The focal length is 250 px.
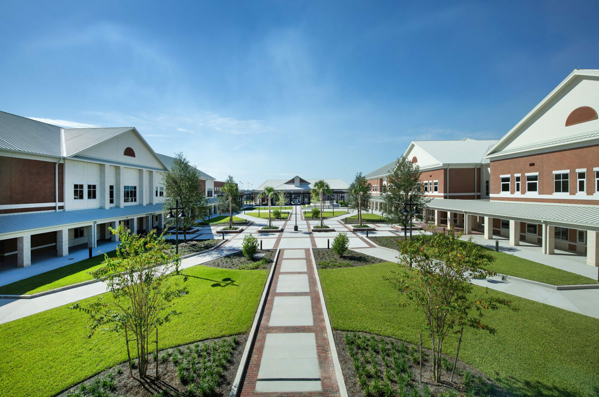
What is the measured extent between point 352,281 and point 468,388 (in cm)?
757

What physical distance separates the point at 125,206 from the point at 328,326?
1140 inches

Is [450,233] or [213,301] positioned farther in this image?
[213,301]

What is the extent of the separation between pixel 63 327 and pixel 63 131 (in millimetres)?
26262

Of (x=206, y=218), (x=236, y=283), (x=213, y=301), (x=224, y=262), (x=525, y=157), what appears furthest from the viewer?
(x=206, y=218)

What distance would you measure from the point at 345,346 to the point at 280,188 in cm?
6586

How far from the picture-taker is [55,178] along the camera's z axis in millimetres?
20266

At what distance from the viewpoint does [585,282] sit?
12.8m

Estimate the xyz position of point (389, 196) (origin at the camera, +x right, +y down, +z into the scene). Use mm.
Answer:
(8928, -171, 24438)

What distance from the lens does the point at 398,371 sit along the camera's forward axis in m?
6.68

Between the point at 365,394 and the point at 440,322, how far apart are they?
2556 mm

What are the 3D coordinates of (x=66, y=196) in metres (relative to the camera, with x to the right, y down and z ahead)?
(-20.02, -0.15, 21.20)

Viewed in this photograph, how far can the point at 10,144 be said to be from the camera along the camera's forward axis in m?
17.5

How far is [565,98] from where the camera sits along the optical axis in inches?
757

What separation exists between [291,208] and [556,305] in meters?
52.1

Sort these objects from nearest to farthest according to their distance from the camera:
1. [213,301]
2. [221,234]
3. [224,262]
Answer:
1. [213,301]
2. [224,262]
3. [221,234]

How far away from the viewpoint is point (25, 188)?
18047 millimetres

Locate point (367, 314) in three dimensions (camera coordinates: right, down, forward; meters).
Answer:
(2.72, 4.61, 9.87)

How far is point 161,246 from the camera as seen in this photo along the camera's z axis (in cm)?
712

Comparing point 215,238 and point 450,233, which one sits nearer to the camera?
point 450,233

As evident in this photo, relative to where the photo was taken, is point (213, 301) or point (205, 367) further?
point (213, 301)

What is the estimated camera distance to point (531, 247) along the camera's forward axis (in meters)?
20.6

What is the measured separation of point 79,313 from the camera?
10.1m
